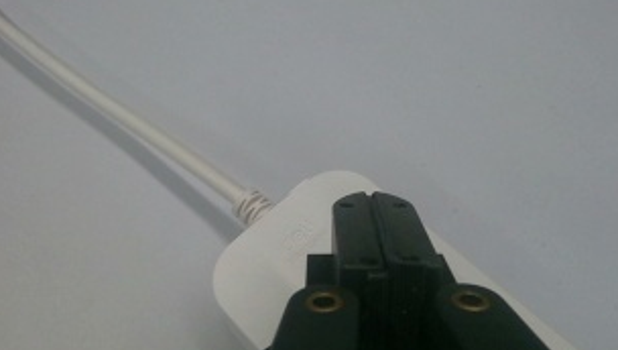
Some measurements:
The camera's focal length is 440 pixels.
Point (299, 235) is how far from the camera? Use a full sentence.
The range from the camera to point (299, 235) is 0.147 m.
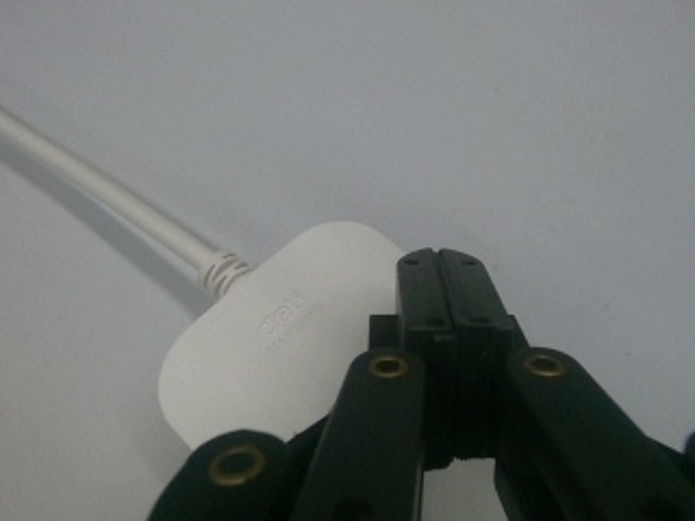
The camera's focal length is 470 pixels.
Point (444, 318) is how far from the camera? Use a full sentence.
The range from the camera to point (444, 318) is 0.075 m.
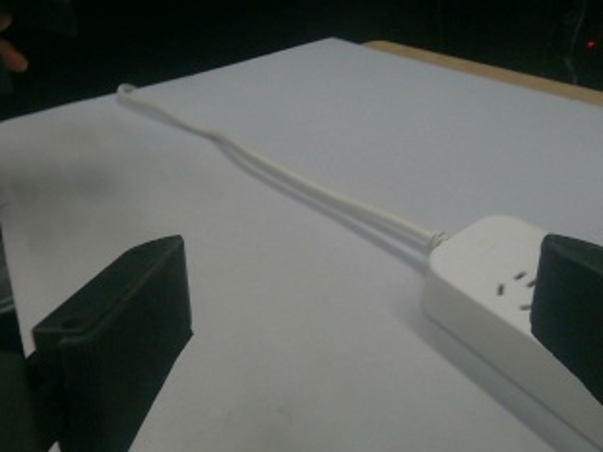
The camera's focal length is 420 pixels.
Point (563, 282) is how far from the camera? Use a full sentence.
The range from the camera to point (563, 282) is 0.084 m.
